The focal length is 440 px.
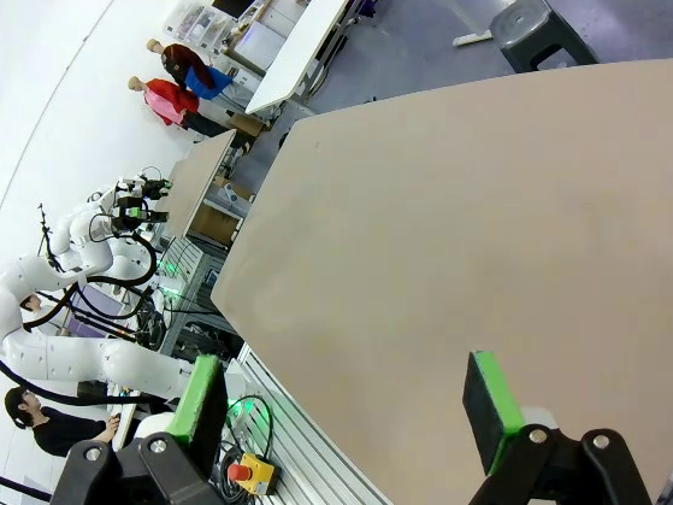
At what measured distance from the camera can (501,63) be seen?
2.030 meters

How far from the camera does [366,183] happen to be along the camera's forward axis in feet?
2.620

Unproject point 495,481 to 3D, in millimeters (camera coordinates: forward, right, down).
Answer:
(80, 34, 49)

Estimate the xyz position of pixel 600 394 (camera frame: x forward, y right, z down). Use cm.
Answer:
(32.8, 23.6, 12.8)

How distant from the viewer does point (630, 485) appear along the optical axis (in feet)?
0.225

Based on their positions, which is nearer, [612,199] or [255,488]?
[612,199]

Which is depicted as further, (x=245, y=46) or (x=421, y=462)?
(x=245, y=46)

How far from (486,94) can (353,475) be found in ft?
2.196

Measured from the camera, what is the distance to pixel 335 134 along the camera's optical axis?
3.297 ft

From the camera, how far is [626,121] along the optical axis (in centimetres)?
40.4

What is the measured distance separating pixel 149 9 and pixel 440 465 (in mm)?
4892

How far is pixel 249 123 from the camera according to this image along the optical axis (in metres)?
5.240

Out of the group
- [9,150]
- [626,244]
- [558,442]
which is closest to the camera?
[558,442]

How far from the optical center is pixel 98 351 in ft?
2.993

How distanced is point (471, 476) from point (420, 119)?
1.902 ft

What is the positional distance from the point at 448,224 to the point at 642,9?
1682 millimetres

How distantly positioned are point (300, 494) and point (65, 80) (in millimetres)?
4446

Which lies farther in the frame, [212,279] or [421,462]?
[212,279]

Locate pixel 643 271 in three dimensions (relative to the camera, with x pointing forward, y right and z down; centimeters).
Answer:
(33.8, 28.6, 1.9)

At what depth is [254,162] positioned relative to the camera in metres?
5.136

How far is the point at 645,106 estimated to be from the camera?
0.387 meters

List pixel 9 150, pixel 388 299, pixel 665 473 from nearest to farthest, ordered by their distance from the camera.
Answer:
pixel 665 473
pixel 388 299
pixel 9 150

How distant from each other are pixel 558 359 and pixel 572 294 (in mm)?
67
